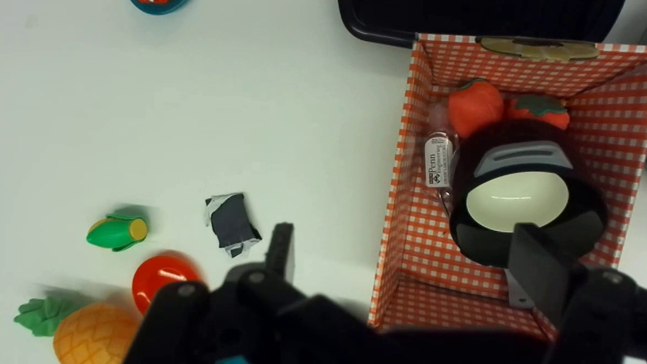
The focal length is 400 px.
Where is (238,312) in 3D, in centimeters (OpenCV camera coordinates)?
(-2.4, 3.6, 11.1)

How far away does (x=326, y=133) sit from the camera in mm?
452

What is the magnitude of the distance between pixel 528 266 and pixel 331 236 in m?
0.329

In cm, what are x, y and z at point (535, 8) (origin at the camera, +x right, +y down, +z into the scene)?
(20.3, -16.6, 38.8)

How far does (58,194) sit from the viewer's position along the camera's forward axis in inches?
21.39

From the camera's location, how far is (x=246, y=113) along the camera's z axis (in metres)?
0.469

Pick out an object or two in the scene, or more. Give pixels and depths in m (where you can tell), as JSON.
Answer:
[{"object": "labelled clear bottle", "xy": [438, 162]}, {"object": "black pot", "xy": [526, 191], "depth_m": 0.310}, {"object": "pineapple toy", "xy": [98, 340], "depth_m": 0.465}]

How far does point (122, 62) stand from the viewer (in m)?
0.495

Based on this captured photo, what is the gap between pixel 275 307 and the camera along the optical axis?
9.9 cm

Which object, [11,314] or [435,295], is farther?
[11,314]

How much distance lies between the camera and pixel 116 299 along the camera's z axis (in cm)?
54.5

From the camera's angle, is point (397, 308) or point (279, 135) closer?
point (397, 308)

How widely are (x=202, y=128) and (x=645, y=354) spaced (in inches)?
17.80

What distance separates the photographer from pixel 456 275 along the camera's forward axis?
0.423m

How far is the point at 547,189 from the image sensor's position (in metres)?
0.305

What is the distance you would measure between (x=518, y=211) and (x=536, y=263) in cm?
20.0

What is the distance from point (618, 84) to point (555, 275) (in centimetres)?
26.5

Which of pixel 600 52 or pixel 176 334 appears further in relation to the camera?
pixel 600 52
